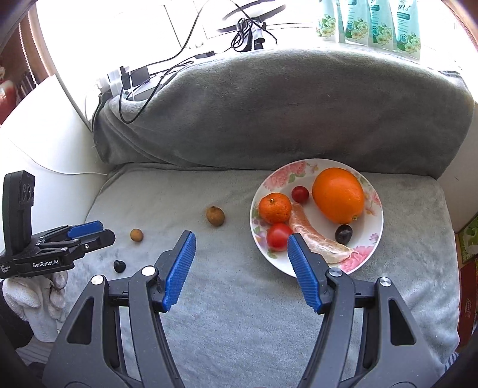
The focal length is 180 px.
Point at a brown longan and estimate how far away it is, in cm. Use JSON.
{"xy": [215, 216], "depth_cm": 26.4}
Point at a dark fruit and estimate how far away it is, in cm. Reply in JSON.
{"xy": [119, 266], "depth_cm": 25.3}
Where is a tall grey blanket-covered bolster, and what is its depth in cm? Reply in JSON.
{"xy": [284, 110], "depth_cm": 22.3}
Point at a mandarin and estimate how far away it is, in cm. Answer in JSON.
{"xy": [275, 208], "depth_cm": 21.0}
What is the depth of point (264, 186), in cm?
26.2
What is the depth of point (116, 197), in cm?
39.6
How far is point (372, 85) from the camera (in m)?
0.151
